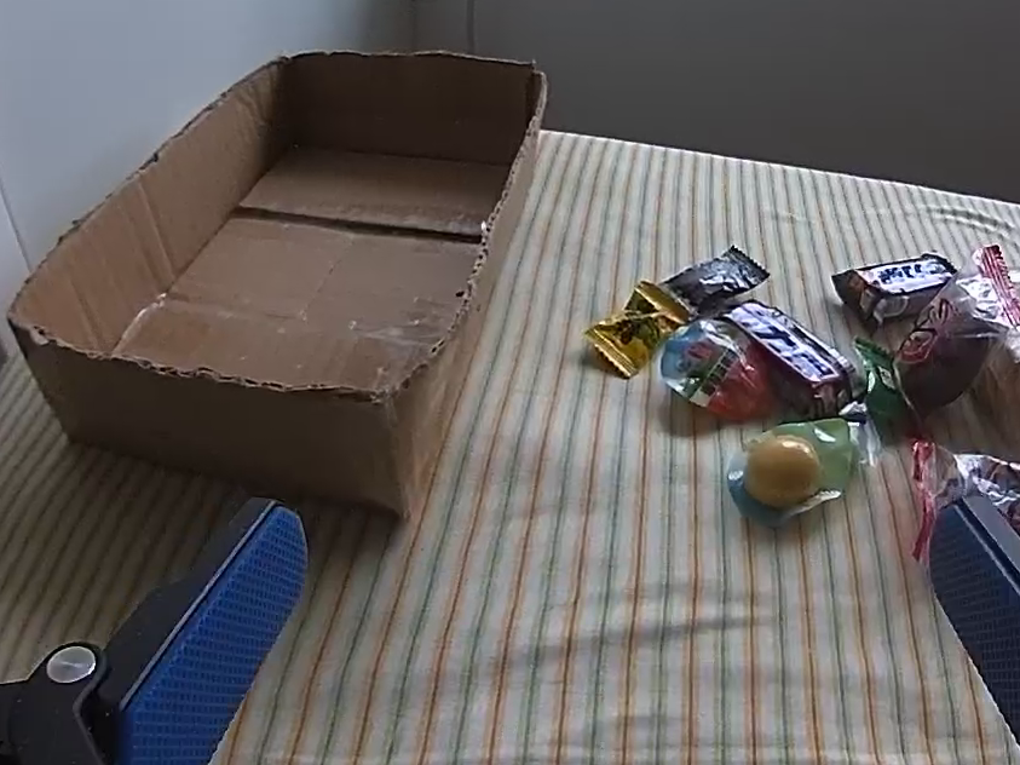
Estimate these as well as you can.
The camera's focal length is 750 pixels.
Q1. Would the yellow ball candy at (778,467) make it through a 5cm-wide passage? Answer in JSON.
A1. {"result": true}

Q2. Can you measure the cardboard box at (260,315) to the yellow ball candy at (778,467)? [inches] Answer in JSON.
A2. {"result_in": 8.8}

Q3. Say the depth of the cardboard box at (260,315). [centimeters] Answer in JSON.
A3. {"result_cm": 30.0}

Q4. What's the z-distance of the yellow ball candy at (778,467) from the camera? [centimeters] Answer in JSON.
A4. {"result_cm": 24.8}

